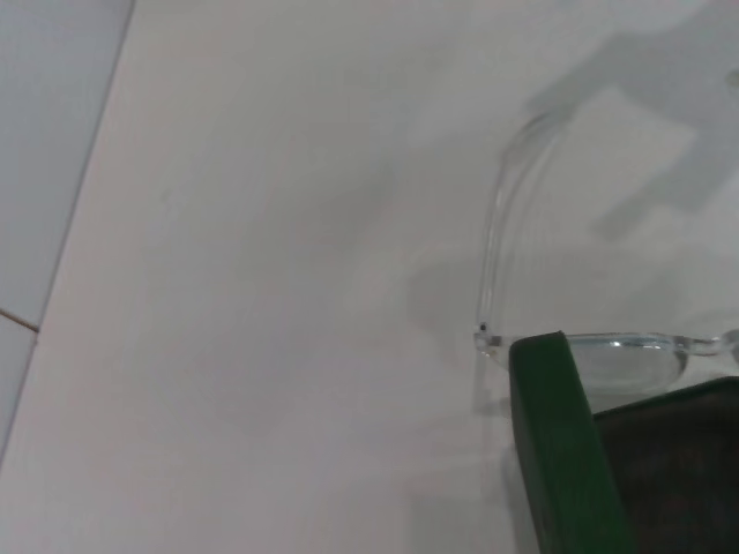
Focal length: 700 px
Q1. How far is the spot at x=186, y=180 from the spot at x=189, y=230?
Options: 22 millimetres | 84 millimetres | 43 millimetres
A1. 43 millimetres

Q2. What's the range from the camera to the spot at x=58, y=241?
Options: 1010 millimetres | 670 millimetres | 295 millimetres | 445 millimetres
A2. 445 millimetres

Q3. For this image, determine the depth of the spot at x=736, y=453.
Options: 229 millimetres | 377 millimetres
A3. 229 millimetres

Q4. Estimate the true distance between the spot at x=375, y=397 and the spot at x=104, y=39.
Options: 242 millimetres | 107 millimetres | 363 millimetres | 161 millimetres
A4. 363 millimetres

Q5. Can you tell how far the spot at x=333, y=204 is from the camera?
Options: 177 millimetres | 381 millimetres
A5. 381 millimetres

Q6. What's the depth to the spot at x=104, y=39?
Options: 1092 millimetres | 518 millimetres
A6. 518 millimetres

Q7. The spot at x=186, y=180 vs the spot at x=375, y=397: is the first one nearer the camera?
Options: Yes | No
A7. No

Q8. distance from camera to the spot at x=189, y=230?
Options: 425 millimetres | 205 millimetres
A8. 425 millimetres

